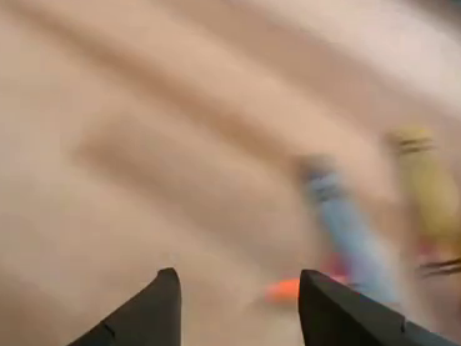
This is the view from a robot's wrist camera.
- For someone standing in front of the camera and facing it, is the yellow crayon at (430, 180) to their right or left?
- left
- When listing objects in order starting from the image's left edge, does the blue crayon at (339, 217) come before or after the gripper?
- after
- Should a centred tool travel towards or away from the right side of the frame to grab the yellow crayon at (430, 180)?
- towards
